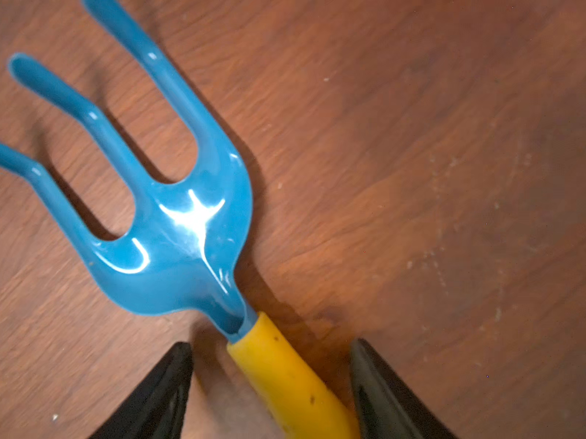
> How long would a straight line from the fork near 175,235 to the spot at 452,408 be?
(a) 120 mm (b) 71 mm (c) 200 mm (d) 335 mm
(a) 120 mm
> What's the camera's distance to the spot at 497,247?
(a) 166 mm (b) 95 mm
(b) 95 mm
> distance camera the spot at 506,375
(a) 183 mm (b) 623 mm (c) 337 mm (d) 99 mm
(d) 99 mm
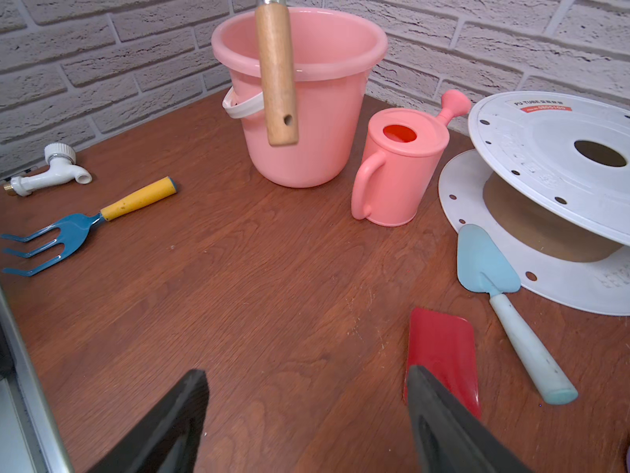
> How long would a straight line from the red spade near 441,339 to the spot at 189,411 be?
(a) 424 mm (b) 261 mm
(b) 261 mm
> What's the camera's distance to the red spade near 441,339?
(a) 471 mm (b) 276 mm
(b) 276 mm
> distance camera the spot at 567,189
(a) 286 mm (b) 535 mm
(a) 286 mm
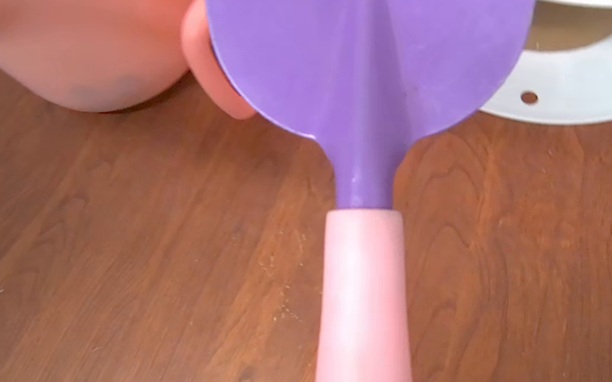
> How long would a straight line from the spot at 130,67 to the spot at 441,194 be?
(a) 165 mm (b) 250 mm
(b) 250 mm
> What's the camera's distance to the spot at 441,194?
(a) 366 mm (b) 260 mm (c) 185 mm
(b) 260 mm
> distance camera the purple trowel near 370,7
(a) 164 mm (b) 282 mm (c) 96 mm
(c) 96 mm
